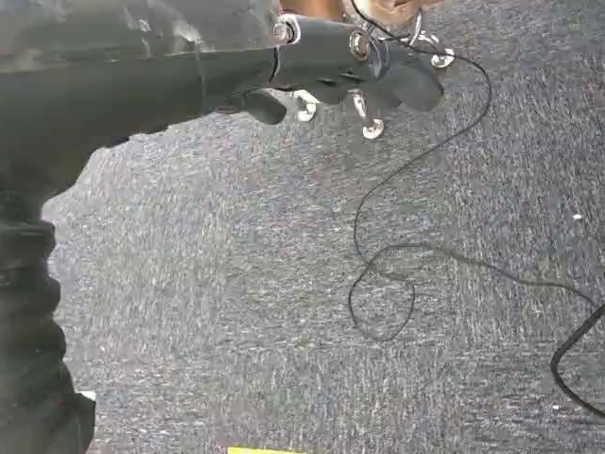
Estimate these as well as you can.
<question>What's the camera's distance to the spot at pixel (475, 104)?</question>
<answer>75.5 cm</answer>
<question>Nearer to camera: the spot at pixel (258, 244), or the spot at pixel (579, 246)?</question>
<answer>The spot at pixel (579, 246)</answer>
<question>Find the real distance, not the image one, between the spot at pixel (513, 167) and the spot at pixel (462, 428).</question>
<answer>42.3 cm</answer>
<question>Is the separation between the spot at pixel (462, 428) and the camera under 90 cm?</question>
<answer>Yes</answer>
